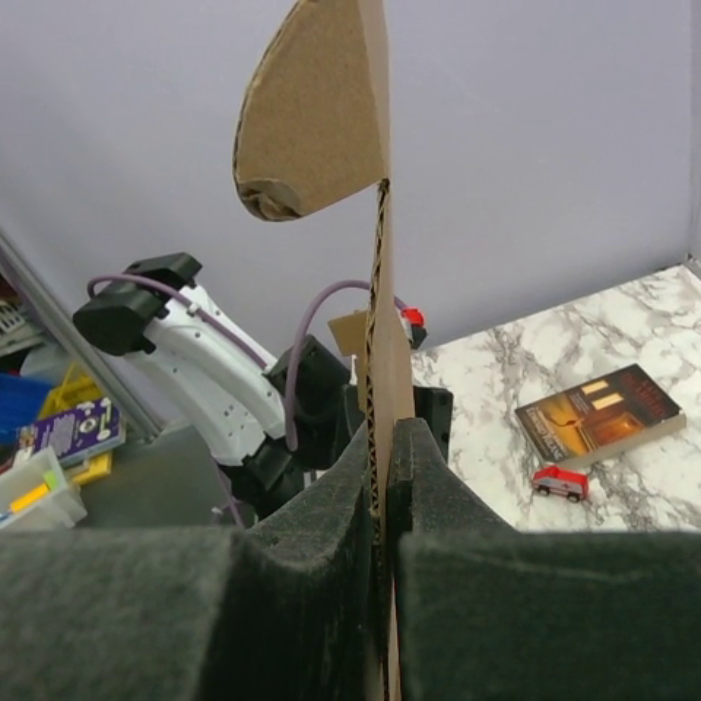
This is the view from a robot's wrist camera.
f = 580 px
direction to move the cardboard located at (x=311, y=132) to reach the small red toy car, left or right: right
Answer: to be horizontally centred in the photo, the dark book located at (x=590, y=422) moves left.
the depth move for the small red toy car to reach the cardboard located at (x=311, y=132), relative to the camera, is closer
the dark book is the destination; in depth from the camera, the cardboard located at (x=311, y=132) goes farther
Vertical direction of the dark book from the cardboard located at (x=311, y=132) in the frame: down
